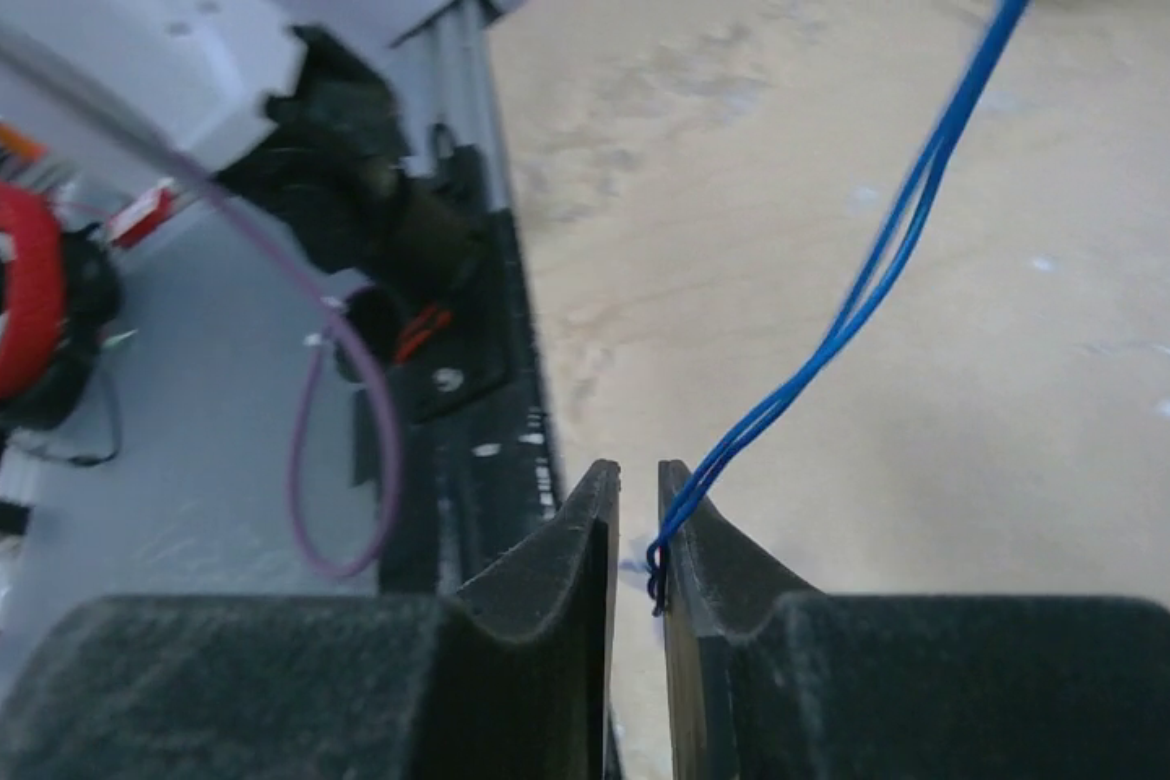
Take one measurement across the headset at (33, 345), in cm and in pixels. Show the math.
True span ≈ 20.6 cm
Edge pixels: (33, 192), (33, 429)
Apparent span = 429 - 192 = 237 px
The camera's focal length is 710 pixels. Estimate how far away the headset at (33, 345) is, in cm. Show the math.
Distance = focal length × true span / apparent span = 710 × 20.6 / 237 = 61.7 cm
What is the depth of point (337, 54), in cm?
33.5
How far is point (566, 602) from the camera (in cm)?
7.4
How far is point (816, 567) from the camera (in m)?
0.270
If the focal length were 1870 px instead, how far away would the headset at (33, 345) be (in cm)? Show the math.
Distance = focal length × true span / apparent span = 1870 × 20.6 / 237 = 162.5 cm
